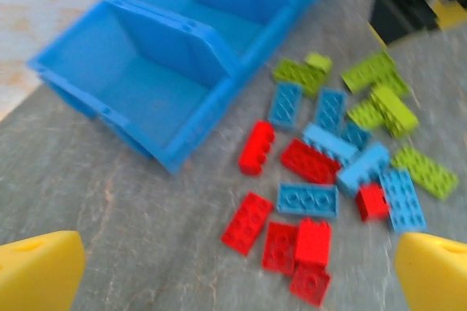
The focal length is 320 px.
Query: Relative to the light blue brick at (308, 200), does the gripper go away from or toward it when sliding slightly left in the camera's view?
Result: away from
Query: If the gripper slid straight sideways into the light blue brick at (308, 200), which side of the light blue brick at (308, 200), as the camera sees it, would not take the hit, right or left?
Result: right
